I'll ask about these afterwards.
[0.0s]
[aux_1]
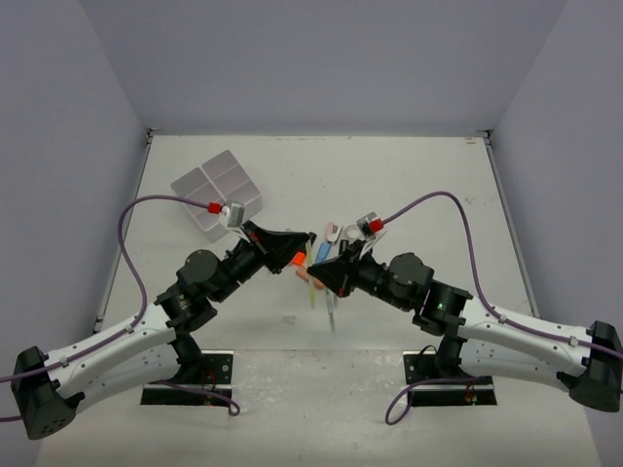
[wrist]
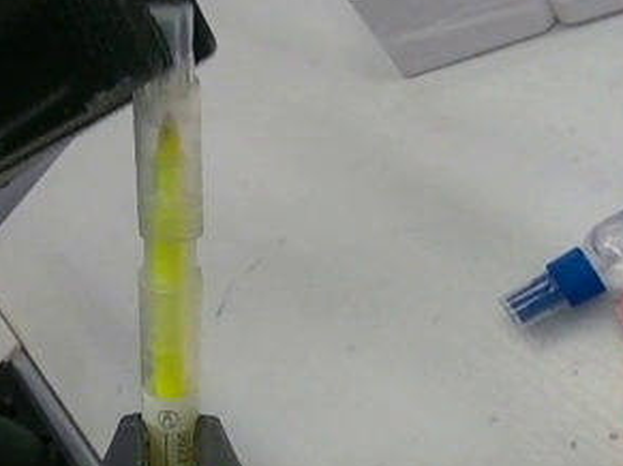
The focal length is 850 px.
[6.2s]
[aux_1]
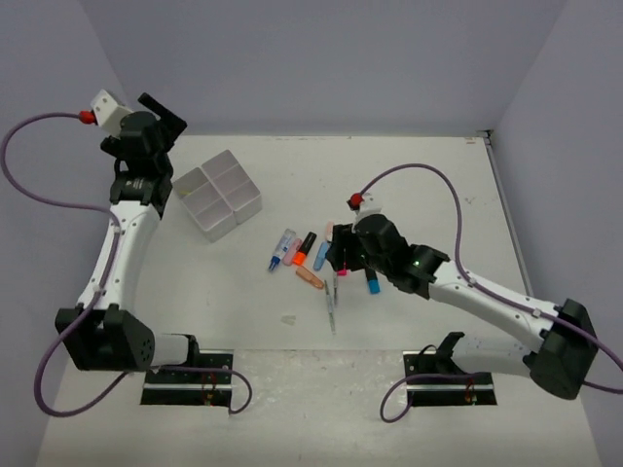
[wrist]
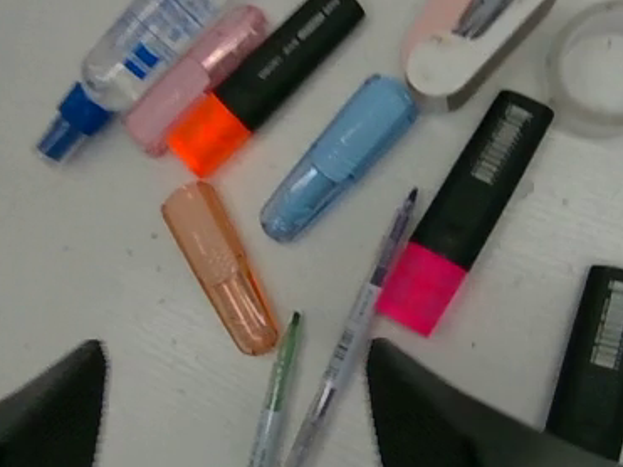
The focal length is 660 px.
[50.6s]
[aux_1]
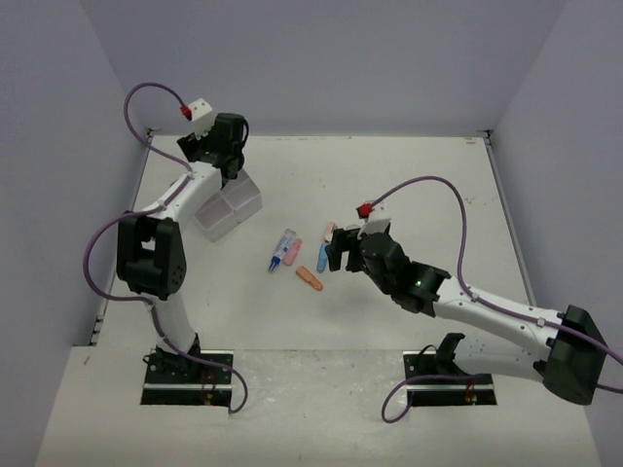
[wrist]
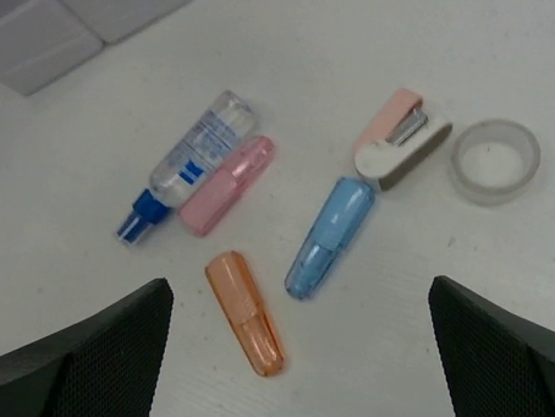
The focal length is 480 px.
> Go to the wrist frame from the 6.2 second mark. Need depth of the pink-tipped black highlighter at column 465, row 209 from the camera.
About 27.3 cm from the camera.
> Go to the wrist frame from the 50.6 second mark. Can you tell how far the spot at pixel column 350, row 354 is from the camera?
Roughly 29.2 cm from the viewpoint.
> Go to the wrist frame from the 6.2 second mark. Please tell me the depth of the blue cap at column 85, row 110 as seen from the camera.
30.7 cm from the camera.
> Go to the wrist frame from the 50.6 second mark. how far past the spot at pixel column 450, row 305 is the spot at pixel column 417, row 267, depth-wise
The spot at pixel column 417, row 267 sits 16.8 cm further back.
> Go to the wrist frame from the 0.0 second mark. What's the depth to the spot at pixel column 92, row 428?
The camera is 50.4 cm from the spot at pixel column 92, row 428.
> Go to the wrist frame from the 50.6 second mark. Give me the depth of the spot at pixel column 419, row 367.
Maybe 27.7 cm.
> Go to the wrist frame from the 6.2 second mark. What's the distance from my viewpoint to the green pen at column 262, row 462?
Maybe 29.2 cm.
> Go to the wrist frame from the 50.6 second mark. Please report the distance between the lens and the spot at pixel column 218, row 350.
That's 31.9 cm.
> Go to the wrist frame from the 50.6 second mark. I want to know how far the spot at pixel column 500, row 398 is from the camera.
I'd estimate 9.4 cm.
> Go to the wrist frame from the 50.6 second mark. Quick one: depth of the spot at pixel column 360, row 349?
Depth: 29.1 cm.
